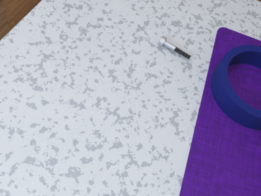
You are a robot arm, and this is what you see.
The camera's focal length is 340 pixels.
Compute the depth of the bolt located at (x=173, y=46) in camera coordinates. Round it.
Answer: Roughly 38 cm from the viewpoint.
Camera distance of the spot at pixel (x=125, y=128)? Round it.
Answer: Approximately 33 cm.
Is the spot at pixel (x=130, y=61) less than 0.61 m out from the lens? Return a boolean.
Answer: True
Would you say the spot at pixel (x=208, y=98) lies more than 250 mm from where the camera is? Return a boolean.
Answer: True
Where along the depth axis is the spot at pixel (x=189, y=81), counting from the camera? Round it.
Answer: 37 cm or so.
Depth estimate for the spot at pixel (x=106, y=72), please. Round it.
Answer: Looks like 36 cm.
